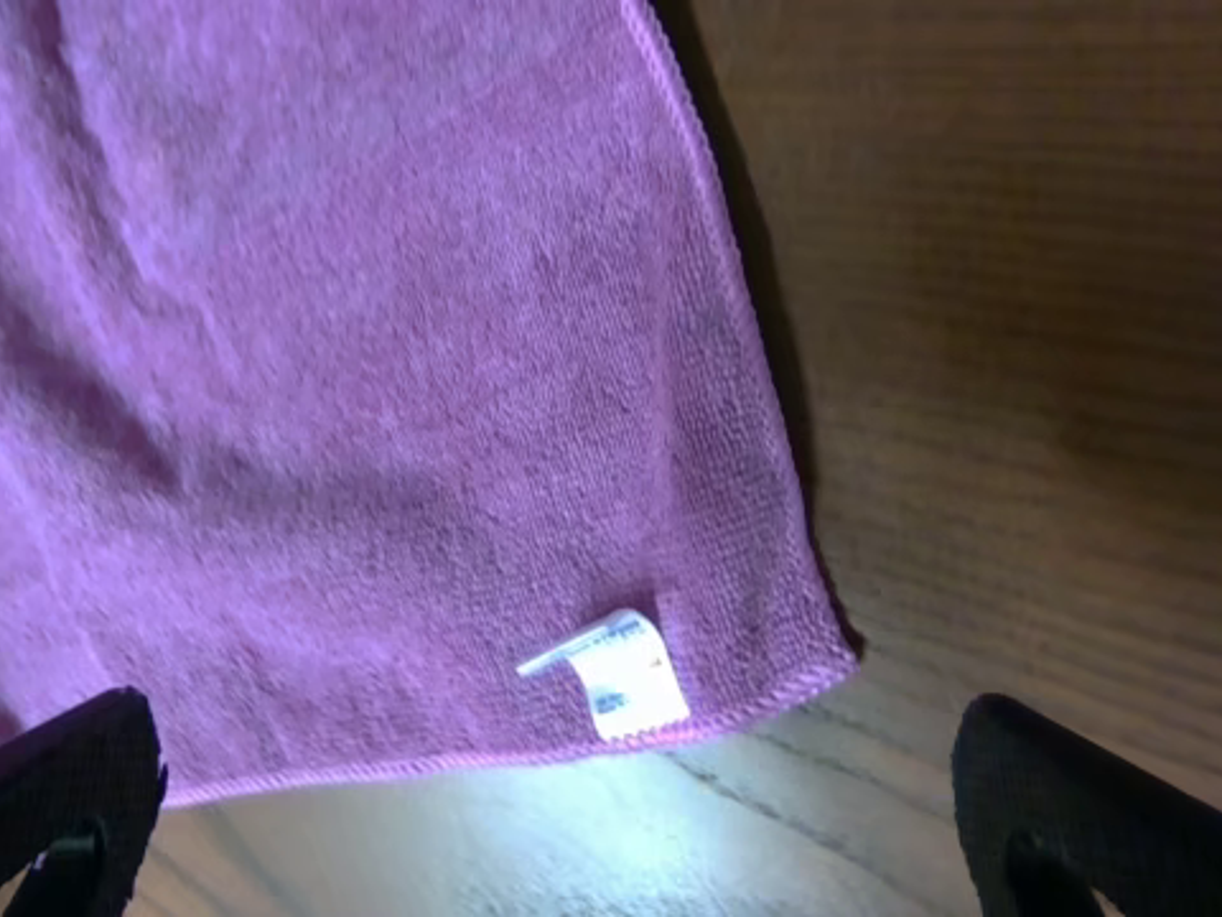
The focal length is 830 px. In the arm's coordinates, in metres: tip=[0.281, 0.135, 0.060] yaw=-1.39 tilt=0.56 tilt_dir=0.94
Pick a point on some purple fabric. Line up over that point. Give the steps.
Purple fabric: pixel (304, 398)
Spot straight below the gripper: (688, 629)
Offset right in the picture ~ -0.092 m
Offset up in the picture ~ 0.044 m
Picture right, in the arm's axes = (cos(yaw), sin(yaw)) = (cos(-1.39), sin(-1.39)) = (0.180, -0.984)
Picture up, in the arm's axes = (-sin(yaw), cos(yaw)) = (0.984, 0.180)
Move = offset right * picture right + offset up * picture up = -0.092 * (0.180, -0.984) + 0.044 * (0.984, 0.180) = (0.027, 0.098) m
Goal = tip + move = (0.281, 0.135) + (0.027, 0.098) = (0.308, 0.233) m
Distance to move = sqrt(0.027**2 + 0.098**2) = 0.102 m
Already lined up (within 0.02 m)? 0.102 >= 0.02, so no
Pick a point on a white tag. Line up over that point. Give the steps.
White tag: pixel (614, 653)
Spot straight below the gripper: (688, 629)
Offset right in the picture ~ -0.016 m
Offset up in the picture ~ -0.007 m
Picture right, in the arm's axes = (cos(yaw), sin(yaw)) = (cos(-1.39), sin(-1.39)) = (0.180, -0.984)
Picture up, in the arm's axes = (-sin(yaw), cos(yaw)) = (0.984, 0.180)
Move = offset right * picture right + offset up * picture up = -0.016 * (0.180, -0.984) + (-0.007) * (0.984, 0.180) = (-0.010, 0.014) m
Goal = tip + move = (0.281, 0.135) + (-0.010, 0.014) = (0.271, 0.149) m
Distance to move = sqrt((-0.010)**2 + 0.014**2) = 0.017 m
Already lined up (within 0.02 m)? 0.017 < 0.02, so yes
